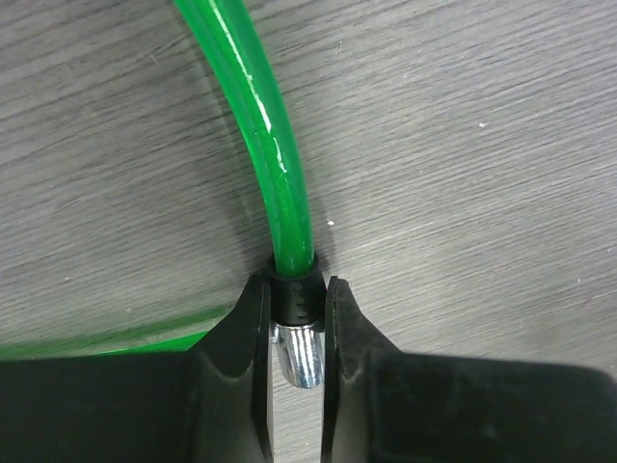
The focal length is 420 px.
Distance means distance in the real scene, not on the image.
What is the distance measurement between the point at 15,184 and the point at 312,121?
0.082 m

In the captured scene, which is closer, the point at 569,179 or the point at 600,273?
the point at 569,179

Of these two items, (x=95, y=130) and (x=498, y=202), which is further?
(x=498, y=202)

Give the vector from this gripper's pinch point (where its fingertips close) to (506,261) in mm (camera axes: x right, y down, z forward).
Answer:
(87, -6, 24)

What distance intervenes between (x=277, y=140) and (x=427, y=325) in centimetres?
12.8

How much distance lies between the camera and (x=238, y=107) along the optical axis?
9.7cm

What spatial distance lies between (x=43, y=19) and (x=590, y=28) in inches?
5.45

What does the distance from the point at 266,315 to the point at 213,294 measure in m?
0.056

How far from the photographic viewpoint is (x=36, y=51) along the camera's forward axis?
91mm

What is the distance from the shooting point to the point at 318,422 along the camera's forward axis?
229 millimetres

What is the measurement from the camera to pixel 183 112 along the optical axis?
10.7 cm

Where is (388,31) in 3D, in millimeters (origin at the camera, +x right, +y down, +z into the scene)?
(20, -50, 105)

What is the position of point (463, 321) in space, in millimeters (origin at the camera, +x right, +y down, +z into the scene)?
(72, 42, 195)

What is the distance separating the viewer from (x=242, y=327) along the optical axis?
9.3cm

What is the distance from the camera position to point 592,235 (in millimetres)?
175

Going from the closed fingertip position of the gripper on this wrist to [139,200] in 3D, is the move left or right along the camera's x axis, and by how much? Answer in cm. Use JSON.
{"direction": "left", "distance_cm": 4.5}

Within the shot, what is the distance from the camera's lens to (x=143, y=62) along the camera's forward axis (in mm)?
98

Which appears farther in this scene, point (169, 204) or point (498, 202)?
point (498, 202)

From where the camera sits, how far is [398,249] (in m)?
0.155

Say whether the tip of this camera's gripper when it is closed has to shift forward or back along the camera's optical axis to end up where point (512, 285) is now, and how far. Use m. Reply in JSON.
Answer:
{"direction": "forward", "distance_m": 0.035}

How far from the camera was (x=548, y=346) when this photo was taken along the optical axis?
22.9 cm

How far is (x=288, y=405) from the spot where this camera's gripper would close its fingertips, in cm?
9.3

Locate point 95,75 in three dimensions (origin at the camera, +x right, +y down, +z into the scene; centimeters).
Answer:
(-5.0, -3.7, 9.7)

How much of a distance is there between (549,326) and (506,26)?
6.46 inches

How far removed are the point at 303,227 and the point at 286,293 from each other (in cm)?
2.3

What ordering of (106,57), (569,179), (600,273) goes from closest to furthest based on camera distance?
(106,57) → (569,179) → (600,273)

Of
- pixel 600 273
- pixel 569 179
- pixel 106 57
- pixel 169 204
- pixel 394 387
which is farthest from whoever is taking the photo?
pixel 600 273
